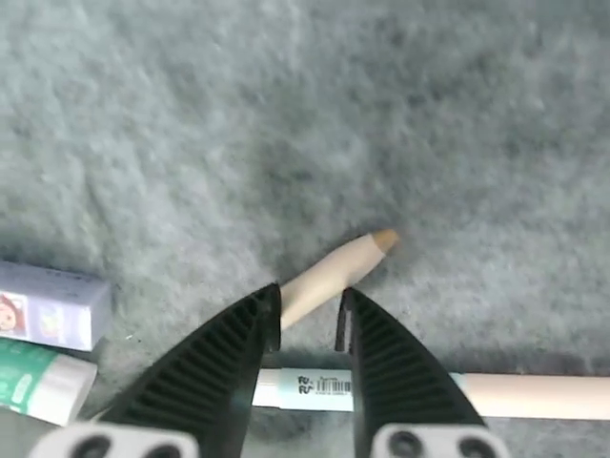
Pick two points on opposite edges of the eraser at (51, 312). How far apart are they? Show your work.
Physical size ≈ 2.1 cm
Edge pixels: (46, 344), (58, 271)
Apparent size = √((58 − 46)² + (344 − 271)²) = 74 px
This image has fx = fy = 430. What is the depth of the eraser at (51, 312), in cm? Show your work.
Depth = focal length × physical size ÷ apparent size = 430 × 2.1 ÷ 74 = 12.2 cm
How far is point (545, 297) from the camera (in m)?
0.126
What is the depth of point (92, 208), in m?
0.120
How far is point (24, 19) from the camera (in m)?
0.103
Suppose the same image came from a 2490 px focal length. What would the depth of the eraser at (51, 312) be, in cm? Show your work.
Depth = focal length × physical size ÷ apparent size = 2490 × 2.1 ÷ 74 = 70.7 cm
